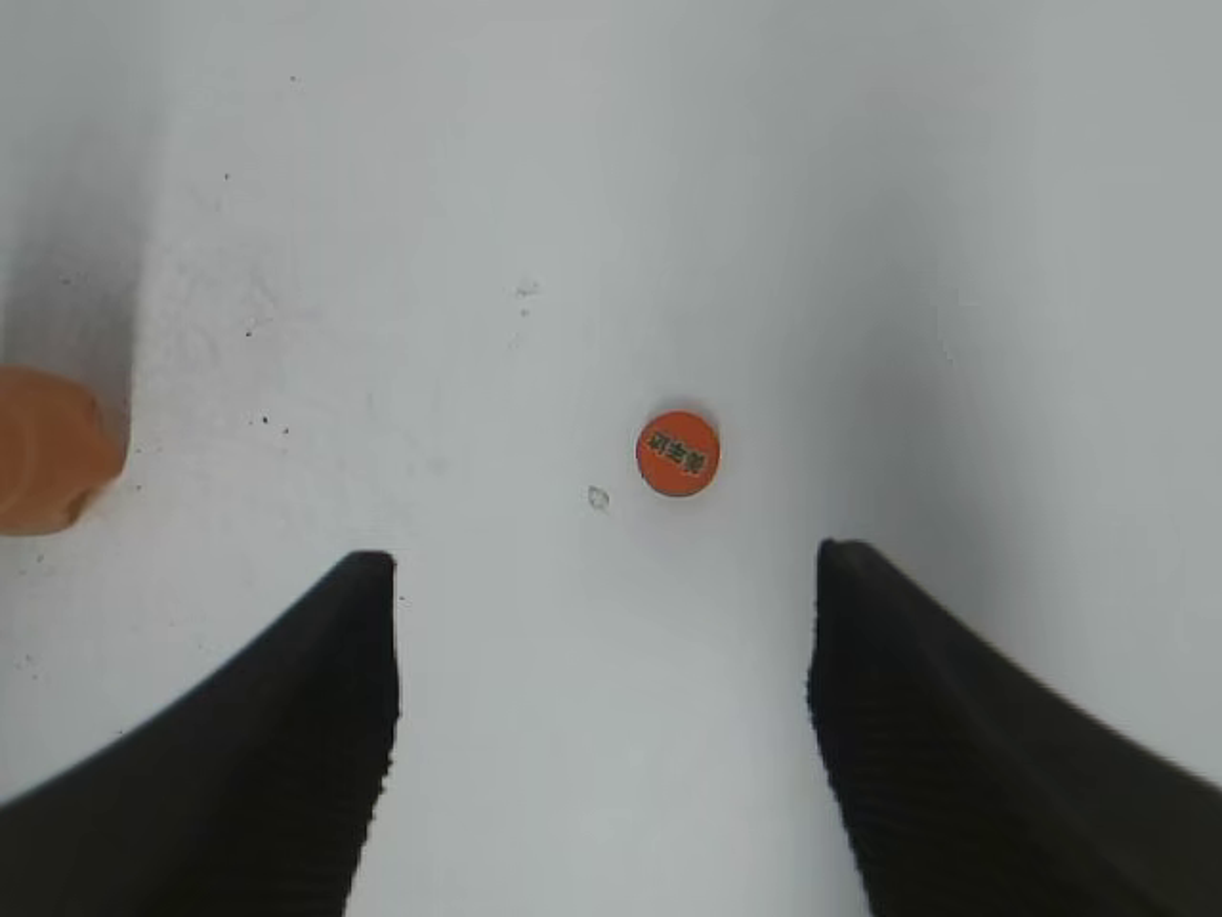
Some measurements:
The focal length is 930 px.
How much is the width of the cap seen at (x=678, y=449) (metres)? Roughly 0.028 m
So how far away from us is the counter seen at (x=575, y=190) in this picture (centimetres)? Roughly 34.7 cm
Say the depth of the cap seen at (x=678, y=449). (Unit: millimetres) Roughly 315 mm
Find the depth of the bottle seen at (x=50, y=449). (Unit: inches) Roughly 12.7 in
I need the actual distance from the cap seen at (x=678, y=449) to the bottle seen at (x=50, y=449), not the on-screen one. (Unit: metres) Roughly 0.215 m
